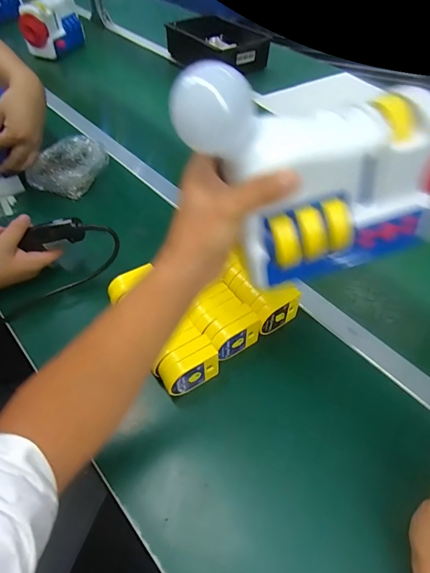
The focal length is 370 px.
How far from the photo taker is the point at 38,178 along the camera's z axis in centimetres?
72.0

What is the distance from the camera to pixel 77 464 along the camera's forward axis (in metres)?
0.332

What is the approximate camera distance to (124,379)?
12.45 inches

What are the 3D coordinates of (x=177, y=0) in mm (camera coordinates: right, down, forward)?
(-169, -1288, 1644)

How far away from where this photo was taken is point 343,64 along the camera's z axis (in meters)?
1.193

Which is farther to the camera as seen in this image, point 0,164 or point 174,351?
point 0,164

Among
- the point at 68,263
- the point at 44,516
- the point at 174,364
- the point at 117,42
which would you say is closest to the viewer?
the point at 44,516

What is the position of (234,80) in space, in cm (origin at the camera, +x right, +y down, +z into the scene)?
(1.4, -14.4, 25.6)

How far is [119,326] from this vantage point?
0.306 m

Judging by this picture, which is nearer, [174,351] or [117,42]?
[174,351]

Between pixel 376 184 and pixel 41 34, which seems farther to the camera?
pixel 41 34

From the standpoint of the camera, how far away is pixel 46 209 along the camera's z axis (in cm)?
70.7

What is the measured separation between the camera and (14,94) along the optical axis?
1.995 ft

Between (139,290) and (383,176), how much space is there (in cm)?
22.5

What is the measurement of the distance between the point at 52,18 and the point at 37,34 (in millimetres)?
83

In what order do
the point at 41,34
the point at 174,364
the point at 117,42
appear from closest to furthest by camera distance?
the point at 174,364, the point at 41,34, the point at 117,42

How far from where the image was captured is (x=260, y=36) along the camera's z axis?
1.077 m

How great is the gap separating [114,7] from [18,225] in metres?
1.552

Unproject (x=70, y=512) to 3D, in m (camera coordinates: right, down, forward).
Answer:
(-0.187, 0.292, 0.473)

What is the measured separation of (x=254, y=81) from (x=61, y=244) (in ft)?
2.873

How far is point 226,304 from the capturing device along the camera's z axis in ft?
1.622

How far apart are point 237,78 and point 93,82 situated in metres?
1.212

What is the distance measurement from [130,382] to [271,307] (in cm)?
23.1
